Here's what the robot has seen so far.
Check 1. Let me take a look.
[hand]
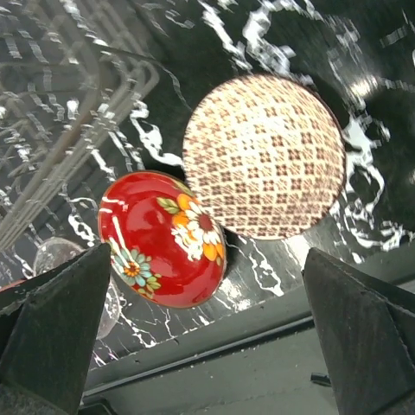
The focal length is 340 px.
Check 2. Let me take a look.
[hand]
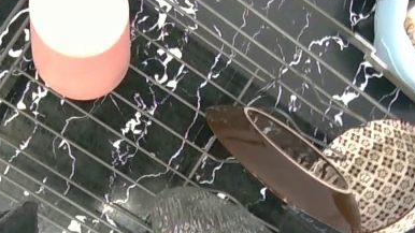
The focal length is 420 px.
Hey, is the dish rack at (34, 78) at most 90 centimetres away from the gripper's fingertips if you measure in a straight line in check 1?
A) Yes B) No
A)

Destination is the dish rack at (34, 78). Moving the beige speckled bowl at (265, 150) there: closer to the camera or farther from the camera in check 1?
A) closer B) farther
B)

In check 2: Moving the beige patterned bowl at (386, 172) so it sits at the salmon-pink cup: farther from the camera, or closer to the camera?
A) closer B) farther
A)

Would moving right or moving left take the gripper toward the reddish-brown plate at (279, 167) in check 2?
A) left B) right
B)

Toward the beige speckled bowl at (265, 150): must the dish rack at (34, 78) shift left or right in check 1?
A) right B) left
A)

